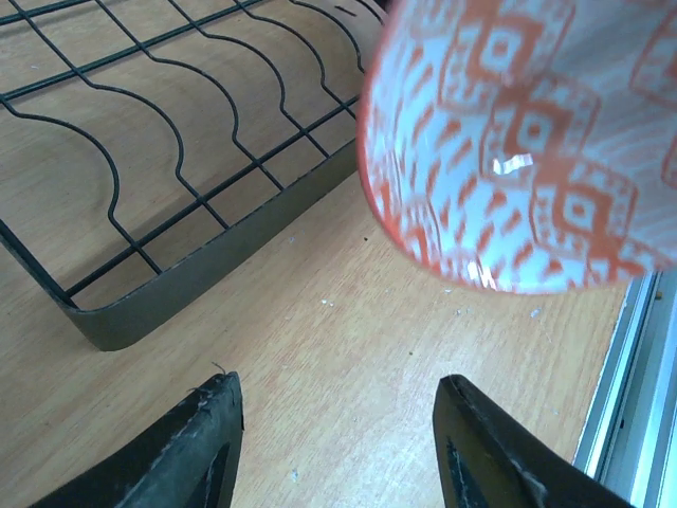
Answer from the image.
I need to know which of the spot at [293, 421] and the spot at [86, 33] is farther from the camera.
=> the spot at [86, 33]
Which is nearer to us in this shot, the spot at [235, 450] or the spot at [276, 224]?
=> the spot at [235, 450]
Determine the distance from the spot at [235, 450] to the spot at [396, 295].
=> around 155 mm
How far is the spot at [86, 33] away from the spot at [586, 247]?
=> around 272 mm
